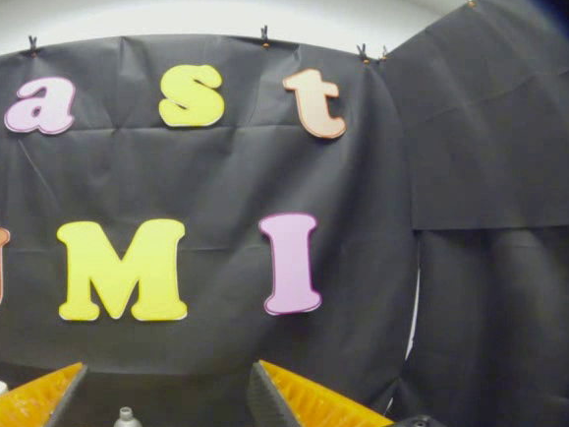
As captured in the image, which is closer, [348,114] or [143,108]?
[143,108]

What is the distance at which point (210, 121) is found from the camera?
878mm

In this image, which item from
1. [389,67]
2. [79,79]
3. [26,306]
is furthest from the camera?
[389,67]

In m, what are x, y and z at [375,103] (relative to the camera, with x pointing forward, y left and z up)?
(0.985, -0.341, 0.411)

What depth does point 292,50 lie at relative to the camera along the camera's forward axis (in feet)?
3.35

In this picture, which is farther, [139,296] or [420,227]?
[420,227]

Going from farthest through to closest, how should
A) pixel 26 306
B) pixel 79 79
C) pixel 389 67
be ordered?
pixel 389 67 → pixel 79 79 → pixel 26 306

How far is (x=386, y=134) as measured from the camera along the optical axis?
0.96 m

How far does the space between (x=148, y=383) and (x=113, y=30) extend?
1.37 meters

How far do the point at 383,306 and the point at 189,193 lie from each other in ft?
2.16

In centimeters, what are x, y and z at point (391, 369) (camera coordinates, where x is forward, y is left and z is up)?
(84.9, -38.8, -51.2)

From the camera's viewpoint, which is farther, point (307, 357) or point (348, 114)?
point (348, 114)

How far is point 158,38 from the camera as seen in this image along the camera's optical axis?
900 millimetres

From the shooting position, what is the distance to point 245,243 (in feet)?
2.69

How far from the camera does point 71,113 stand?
756 mm

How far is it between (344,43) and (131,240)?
1.15 m

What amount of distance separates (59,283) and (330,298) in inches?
29.01

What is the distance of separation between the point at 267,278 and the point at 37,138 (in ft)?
2.66

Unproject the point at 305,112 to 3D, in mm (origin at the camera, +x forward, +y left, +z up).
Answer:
(939, -85, 347)

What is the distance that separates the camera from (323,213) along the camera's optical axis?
0.87 metres

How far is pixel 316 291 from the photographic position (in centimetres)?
83.5

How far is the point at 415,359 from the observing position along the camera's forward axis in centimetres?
82.2

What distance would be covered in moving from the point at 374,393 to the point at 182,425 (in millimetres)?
606
